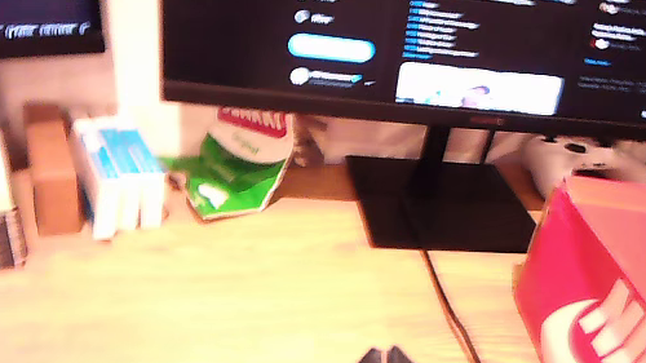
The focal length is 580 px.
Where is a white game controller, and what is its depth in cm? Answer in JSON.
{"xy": [560, 158], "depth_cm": 67.6}
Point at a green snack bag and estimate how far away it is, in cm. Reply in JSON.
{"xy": [233, 178], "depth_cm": 56.7}
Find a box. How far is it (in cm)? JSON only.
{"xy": [58, 207], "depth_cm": 46.3}
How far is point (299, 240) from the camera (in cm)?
52.2
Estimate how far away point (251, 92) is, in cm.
47.1
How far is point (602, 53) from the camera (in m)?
0.510
